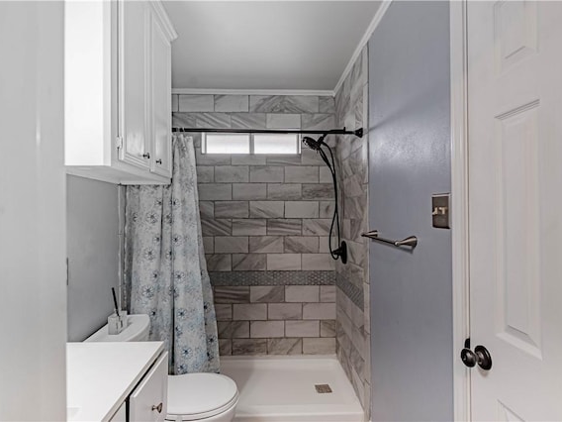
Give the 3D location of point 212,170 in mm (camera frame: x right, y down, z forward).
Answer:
(-571, -332, 3149)

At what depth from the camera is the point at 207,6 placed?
188cm

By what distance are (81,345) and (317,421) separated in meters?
1.54

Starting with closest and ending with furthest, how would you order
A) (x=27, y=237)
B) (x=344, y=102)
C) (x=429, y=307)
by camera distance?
(x=27, y=237) < (x=429, y=307) < (x=344, y=102)

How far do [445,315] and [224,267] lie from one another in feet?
6.95

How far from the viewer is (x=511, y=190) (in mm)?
952

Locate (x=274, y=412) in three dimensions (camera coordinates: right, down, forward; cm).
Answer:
(-4, 125, 236)

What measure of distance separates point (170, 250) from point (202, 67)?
1.30 meters

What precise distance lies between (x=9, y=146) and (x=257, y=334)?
121 inches

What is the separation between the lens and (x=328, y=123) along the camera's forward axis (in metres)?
3.22

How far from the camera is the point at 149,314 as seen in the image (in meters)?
2.34

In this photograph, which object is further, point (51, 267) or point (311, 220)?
point (311, 220)

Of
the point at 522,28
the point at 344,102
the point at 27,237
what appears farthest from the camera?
the point at 344,102

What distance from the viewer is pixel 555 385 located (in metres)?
0.81

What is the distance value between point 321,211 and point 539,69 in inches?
92.9

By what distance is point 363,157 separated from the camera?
7.49 ft

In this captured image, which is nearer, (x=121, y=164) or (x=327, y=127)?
(x=121, y=164)

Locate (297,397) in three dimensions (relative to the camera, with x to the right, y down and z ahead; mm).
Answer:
(112, 1277, 2602)

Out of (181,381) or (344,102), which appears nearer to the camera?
(181,381)

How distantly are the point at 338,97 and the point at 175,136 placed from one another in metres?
1.36

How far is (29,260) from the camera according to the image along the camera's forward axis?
299mm

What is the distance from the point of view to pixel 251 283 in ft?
10.3

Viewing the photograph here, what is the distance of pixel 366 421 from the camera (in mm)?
2265
